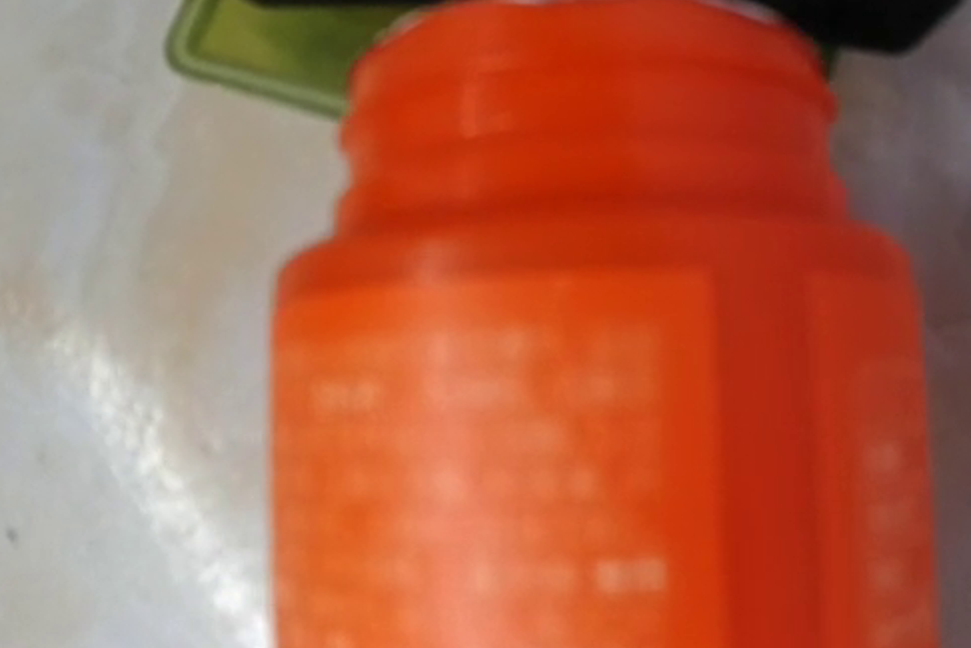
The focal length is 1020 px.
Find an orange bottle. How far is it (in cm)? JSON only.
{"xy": [598, 383], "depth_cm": 5.8}
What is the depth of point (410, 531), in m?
0.059
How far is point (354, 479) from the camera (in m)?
0.062
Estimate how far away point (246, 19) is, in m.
0.130
